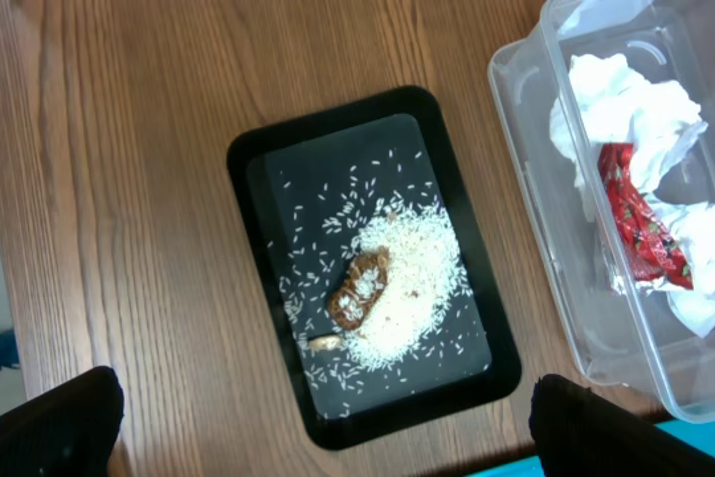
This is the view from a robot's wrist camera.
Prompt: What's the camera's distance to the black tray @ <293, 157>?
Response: 39.6 centimetres

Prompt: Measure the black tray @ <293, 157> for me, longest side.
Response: 28.7 centimetres

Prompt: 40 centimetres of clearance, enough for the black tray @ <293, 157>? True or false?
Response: True

